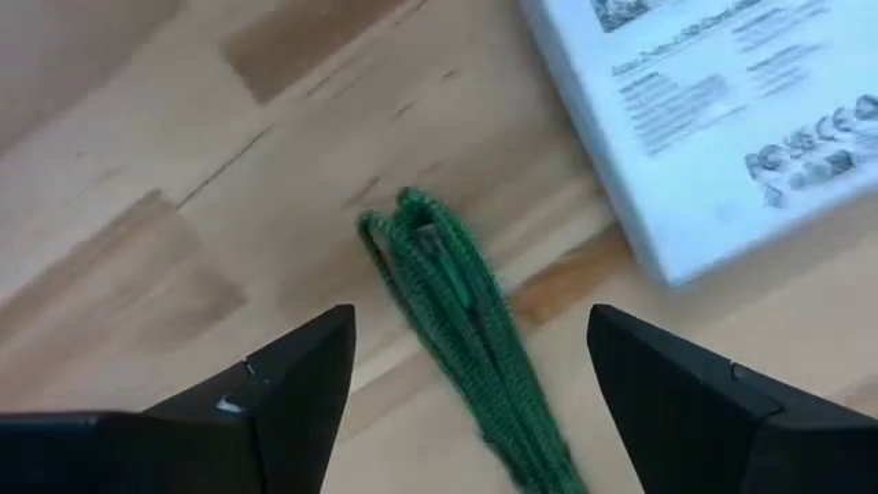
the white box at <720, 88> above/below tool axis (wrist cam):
0.06 m up
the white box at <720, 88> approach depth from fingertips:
0.03 m
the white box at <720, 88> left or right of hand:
Right
